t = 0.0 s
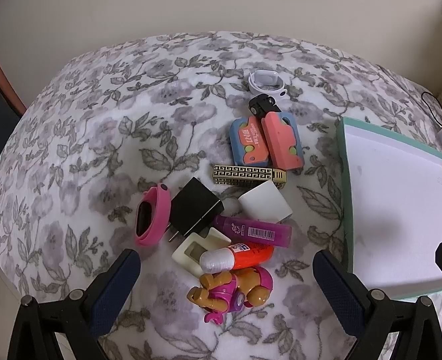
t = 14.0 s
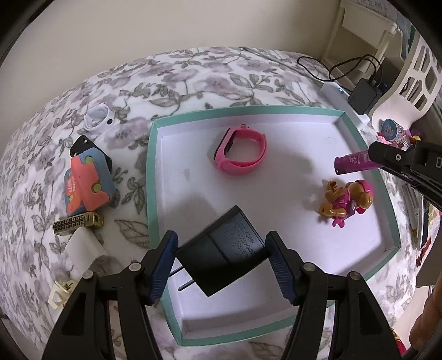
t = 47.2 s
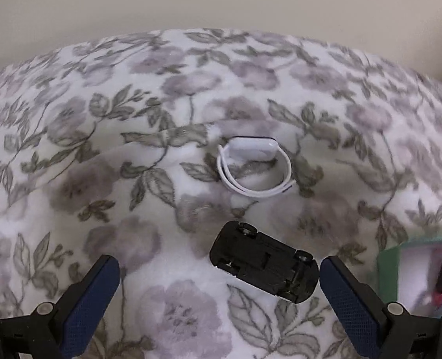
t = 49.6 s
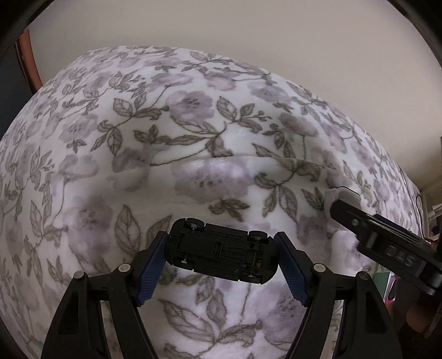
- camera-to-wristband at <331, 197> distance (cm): 16.0
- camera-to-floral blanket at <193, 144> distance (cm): 17.9
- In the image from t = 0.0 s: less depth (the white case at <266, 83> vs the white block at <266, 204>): white block
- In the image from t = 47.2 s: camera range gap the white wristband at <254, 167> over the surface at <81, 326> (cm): 14.0
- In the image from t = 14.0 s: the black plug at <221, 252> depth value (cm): 10.0
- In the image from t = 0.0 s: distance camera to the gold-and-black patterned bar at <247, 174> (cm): 22.0
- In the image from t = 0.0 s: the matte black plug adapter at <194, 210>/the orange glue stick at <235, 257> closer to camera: orange glue stick
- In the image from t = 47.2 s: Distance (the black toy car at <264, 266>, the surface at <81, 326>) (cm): 11.3
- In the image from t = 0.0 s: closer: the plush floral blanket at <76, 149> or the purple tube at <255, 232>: purple tube
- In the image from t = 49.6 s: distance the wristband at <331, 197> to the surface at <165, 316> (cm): 20.4
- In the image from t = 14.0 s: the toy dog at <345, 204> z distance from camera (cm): 14.7
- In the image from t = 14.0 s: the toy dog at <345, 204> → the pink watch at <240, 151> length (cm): 13.5
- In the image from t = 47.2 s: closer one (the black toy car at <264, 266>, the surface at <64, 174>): black toy car at <264, 266>
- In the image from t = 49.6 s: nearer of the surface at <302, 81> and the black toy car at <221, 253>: black toy car at <221, 253>
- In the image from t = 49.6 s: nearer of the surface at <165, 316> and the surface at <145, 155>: surface at <165, 316>
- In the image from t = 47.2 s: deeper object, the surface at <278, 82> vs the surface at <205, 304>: surface at <278, 82>
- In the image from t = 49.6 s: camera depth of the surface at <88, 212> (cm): 13.0
